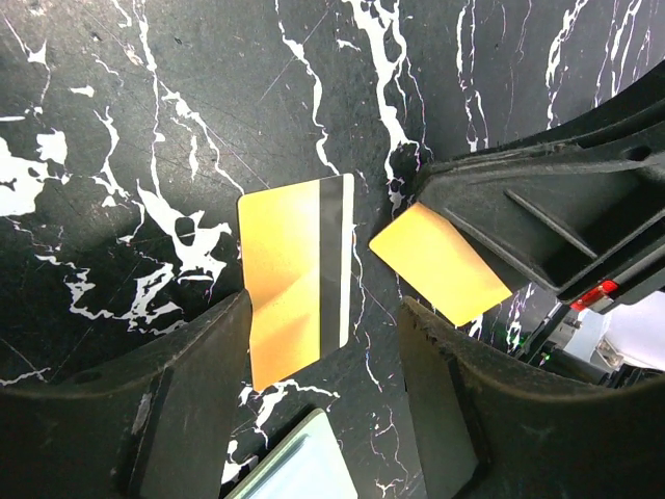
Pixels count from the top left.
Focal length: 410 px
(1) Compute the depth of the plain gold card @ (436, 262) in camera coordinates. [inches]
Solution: approx. 7.9 in
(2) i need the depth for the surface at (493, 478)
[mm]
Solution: approx. 68 mm
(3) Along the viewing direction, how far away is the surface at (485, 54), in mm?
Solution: approx. 201 mm
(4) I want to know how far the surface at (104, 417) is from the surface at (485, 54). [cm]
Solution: approx. 21.9 cm
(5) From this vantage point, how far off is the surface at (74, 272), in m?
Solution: approx. 0.110 m
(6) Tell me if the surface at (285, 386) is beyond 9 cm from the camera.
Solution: yep
